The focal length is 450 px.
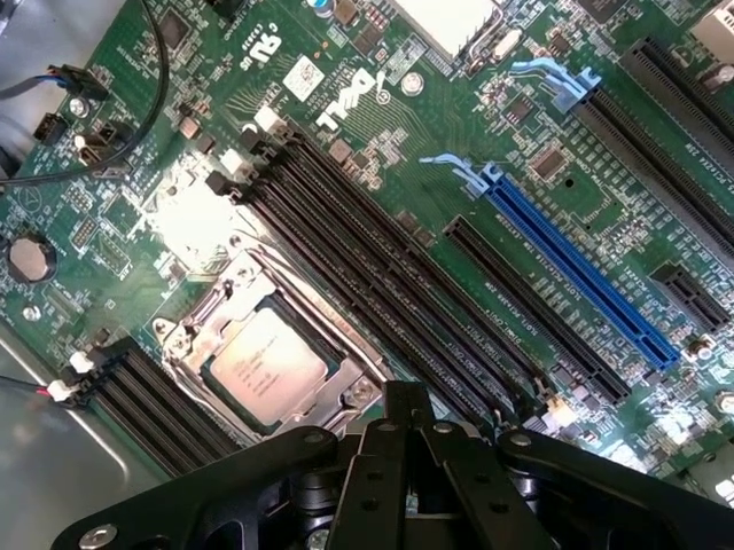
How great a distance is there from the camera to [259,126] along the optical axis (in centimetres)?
16.4

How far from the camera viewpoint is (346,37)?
166 mm

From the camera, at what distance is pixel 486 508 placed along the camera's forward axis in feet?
0.252

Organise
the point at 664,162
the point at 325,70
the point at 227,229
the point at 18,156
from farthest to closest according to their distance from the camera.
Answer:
the point at 18,156, the point at 227,229, the point at 325,70, the point at 664,162

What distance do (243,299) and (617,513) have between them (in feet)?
0.486

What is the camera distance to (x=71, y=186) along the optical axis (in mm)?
200

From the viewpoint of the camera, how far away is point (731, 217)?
14.9 centimetres

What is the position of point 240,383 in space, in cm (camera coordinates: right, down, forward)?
(-5.4, 4.5, 19.5)

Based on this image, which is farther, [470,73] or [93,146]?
[93,146]

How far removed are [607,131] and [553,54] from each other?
0.110 ft

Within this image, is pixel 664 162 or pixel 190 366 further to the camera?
pixel 190 366

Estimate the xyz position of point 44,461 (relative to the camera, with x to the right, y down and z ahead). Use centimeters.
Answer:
(-13.9, 7.8, 19.3)

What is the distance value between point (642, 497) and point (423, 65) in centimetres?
14.6

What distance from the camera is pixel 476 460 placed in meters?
0.096

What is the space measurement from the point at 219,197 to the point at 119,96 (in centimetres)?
6.0

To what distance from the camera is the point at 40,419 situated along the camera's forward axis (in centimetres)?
20.4

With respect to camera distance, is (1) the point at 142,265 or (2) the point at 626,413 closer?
(2) the point at 626,413

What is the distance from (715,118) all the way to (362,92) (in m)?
0.117

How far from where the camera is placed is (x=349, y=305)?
0.180 meters

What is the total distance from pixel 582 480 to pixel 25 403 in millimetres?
230

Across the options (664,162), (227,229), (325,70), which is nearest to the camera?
(664,162)

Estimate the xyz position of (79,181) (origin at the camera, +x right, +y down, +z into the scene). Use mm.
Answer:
(-128, -44, 199)

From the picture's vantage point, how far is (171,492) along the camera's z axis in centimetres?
8.4
